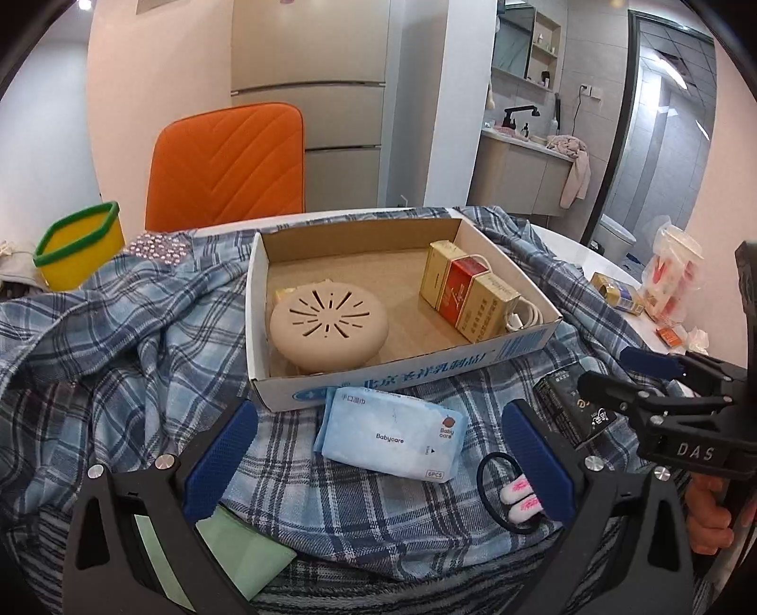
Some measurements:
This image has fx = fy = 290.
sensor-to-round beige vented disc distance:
19 cm
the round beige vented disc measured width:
8 cm
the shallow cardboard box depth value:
32 cm
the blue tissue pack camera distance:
15 cm
